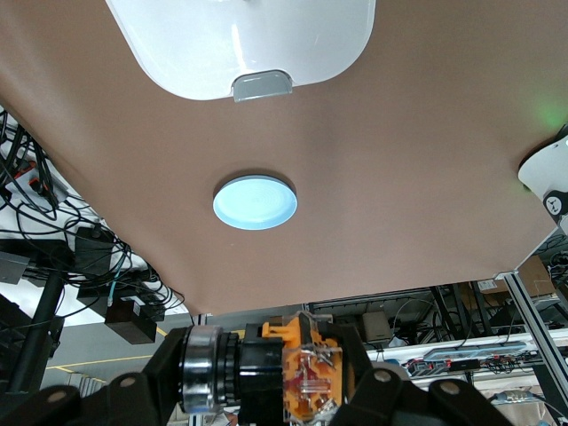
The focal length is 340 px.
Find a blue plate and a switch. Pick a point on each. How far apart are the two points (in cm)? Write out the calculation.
Blue plate: pixel (255, 202), depth ≈ 79.0 cm
Switch: pixel (306, 367), depth ≈ 13.6 cm
Difference across the image ≈ 11.8 cm
Depth difference = 79.0 − 13.6 = 65.4 cm
Distance = √(difference across the image² + depth difference²) = √(11.8² + 65.4²) = 66.5 cm
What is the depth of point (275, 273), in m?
1.108
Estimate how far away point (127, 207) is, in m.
0.774
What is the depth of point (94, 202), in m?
0.750
